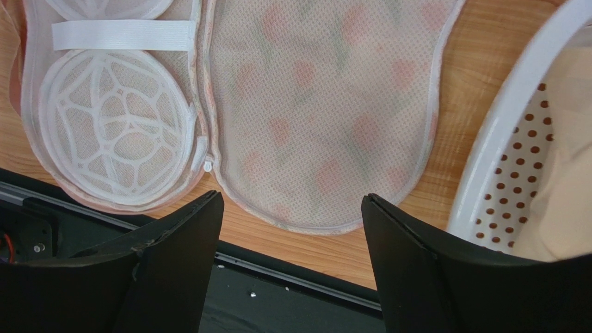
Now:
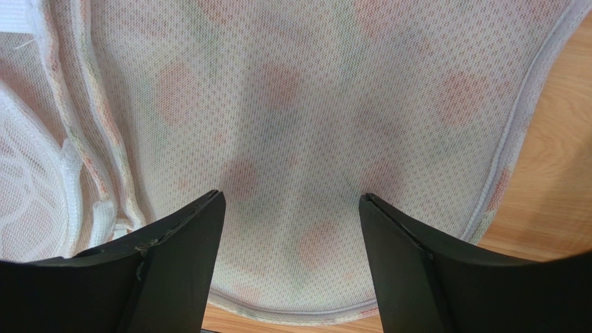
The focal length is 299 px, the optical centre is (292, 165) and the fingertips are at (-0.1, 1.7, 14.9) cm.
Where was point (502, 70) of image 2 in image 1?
[421, 56]
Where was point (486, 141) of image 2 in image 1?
[421, 97]
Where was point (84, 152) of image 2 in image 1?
[199, 108]
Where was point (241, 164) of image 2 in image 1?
[279, 121]
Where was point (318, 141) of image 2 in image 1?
[325, 105]
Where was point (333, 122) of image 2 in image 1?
[333, 93]
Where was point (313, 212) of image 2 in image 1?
[323, 152]
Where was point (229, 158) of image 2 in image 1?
[272, 117]
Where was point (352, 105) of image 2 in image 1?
[343, 82]
